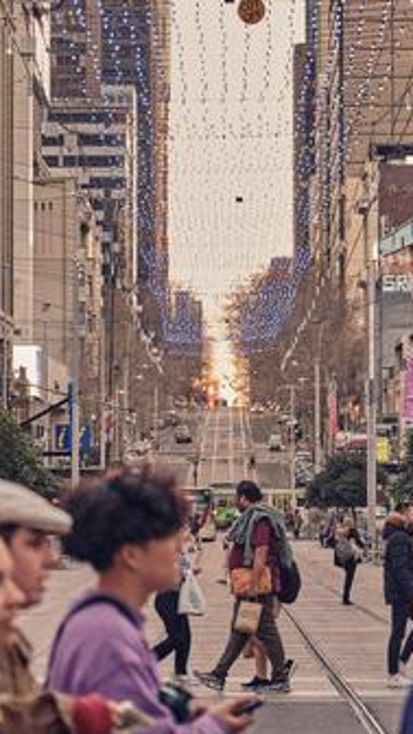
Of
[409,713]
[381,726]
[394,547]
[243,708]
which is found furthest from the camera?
[394,547]

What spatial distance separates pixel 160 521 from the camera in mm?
6349

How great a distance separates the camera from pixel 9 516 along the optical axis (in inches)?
240

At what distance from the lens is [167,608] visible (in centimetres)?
2304

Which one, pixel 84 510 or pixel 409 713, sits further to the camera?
pixel 84 510

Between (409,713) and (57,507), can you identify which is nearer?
(409,713)

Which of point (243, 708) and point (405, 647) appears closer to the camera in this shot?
point (243, 708)

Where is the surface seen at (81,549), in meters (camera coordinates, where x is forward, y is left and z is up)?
(6.38, 0.30, -0.45)

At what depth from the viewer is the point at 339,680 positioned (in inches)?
958

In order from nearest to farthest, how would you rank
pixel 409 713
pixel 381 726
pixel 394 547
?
pixel 409 713
pixel 381 726
pixel 394 547

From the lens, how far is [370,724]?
1956cm

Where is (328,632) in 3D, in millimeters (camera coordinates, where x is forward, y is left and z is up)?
(34798, -1628, -3533)

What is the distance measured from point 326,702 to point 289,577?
1.16 meters

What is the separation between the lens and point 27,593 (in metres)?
6.24

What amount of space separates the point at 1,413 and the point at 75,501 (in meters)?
61.0

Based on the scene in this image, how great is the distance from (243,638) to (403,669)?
4.26 metres

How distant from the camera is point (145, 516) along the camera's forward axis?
20.8 feet

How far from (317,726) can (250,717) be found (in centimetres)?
1342

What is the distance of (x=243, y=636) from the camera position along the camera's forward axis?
70.2ft

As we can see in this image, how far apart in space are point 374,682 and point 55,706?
18821 mm

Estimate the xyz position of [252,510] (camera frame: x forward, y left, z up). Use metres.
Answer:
(22.02, -0.39, -1.21)

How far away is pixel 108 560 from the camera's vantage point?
20.7ft

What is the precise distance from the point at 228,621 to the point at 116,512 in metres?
31.8
